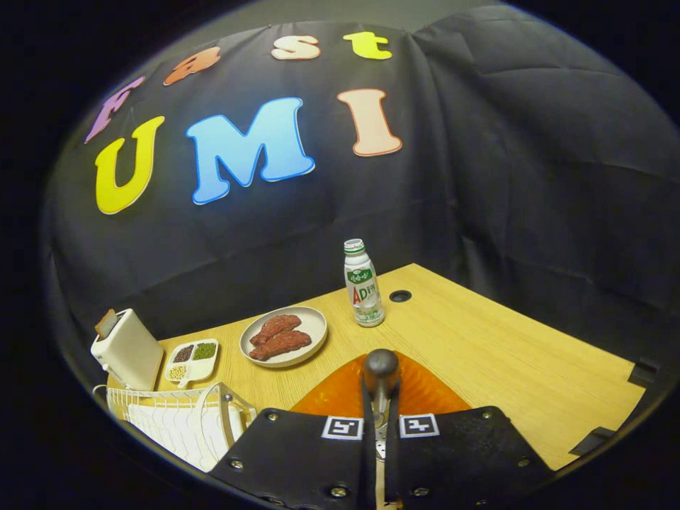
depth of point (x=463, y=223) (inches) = 31.0
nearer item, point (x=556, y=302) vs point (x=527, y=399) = point (x=527, y=399)
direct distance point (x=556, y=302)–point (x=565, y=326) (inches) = 4.1
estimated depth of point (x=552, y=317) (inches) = 18.6
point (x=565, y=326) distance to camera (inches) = 16.5
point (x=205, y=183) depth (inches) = 21.0
